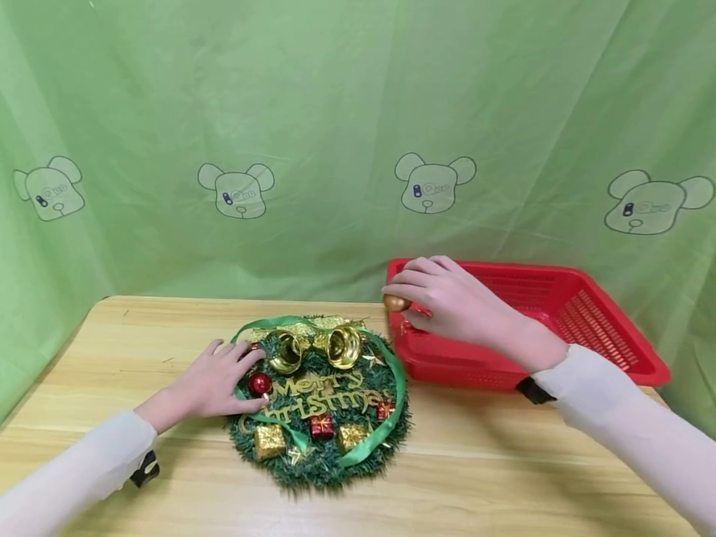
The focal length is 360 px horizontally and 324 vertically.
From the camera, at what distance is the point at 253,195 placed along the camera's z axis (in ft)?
1.901

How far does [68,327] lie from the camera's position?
582mm

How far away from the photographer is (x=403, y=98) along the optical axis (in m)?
0.518

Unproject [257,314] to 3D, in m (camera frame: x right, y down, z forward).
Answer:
(-0.203, 0.104, 0.712)

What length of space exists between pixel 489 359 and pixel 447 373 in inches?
2.57

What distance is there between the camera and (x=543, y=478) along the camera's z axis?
0.514m

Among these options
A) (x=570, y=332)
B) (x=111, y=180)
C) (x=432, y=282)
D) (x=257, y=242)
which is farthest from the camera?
(x=570, y=332)

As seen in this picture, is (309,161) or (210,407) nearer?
(210,407)

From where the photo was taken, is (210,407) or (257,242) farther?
(257,242)

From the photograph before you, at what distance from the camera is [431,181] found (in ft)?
2.012

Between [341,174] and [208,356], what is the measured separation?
376 mm

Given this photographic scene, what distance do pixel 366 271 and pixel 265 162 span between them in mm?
317

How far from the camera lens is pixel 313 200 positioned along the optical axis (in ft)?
2.002

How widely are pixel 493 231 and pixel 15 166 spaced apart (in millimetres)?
765

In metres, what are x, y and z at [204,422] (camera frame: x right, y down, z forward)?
(-0.228, 0.258, 0.510)

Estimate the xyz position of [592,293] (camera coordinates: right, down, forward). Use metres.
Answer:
(0.388, 0.047, 0.695)

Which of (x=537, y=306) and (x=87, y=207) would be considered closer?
(x=87, y=207)

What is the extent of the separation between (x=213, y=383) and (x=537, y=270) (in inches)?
23.59

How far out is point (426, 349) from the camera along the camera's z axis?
63.0cm

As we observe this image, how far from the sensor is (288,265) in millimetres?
705

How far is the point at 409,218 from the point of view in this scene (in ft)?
2.171

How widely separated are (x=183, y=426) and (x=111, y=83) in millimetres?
542

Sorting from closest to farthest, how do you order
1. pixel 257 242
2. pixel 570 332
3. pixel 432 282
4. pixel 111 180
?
pixel 432 282
pixel 111 180
pixel 257 242
pixel 570 332
